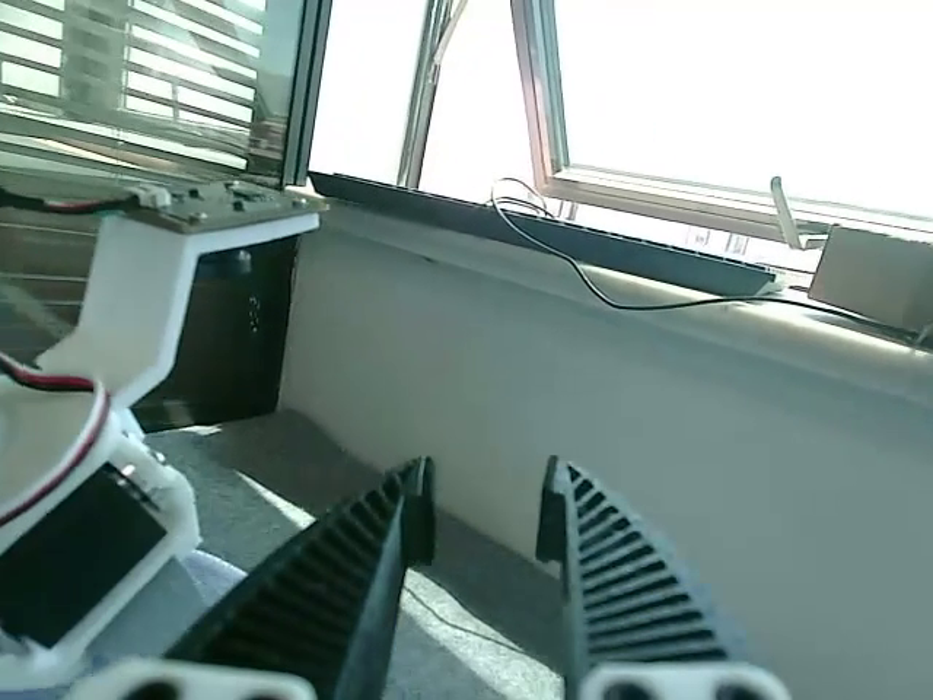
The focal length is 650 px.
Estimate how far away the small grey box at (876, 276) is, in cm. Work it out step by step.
True size ~ 5.0 cm
Endpoints: (869, 317), (885, 235)
Apparent size = sqrt((885 - 869)**2 + (317 - 235)**2) = 84 px
Distance = focal length * true size / apparent size = 650 * 5.0 / 84 = 38.7 cm
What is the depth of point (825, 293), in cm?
41.6
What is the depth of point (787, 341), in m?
0.408
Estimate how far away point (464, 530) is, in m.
0.613
